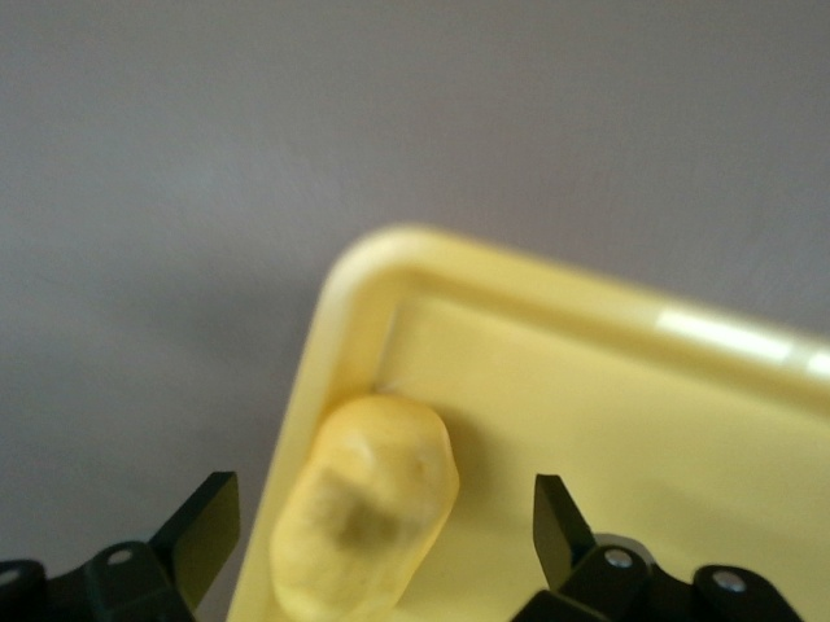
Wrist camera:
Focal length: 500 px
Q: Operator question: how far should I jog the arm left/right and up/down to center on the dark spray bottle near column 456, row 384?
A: I can't tell, because I don't see any dark spray bottle.
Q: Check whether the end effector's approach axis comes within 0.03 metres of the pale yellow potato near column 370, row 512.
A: Yes.
